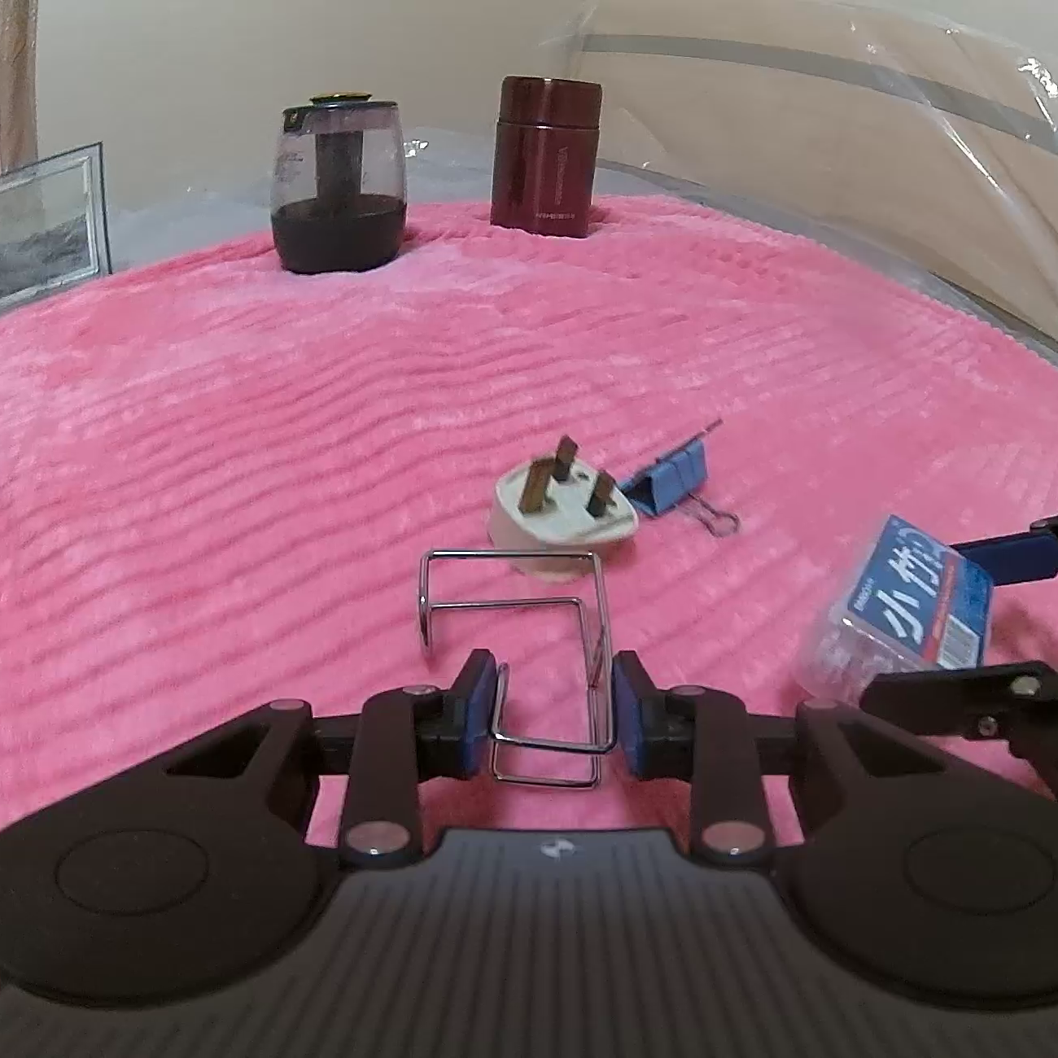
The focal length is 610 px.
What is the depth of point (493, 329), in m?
0.367
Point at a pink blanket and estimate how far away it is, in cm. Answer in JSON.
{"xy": [246, 487], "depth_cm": 23.0}
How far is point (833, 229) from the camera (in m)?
0.892
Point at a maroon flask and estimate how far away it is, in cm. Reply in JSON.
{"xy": [545, 155], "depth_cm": 55.2}
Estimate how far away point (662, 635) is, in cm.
19.8
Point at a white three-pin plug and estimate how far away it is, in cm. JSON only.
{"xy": [563, 521], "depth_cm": 21.1}
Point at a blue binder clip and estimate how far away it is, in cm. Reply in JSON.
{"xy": [673, 481], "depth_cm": 25.1}
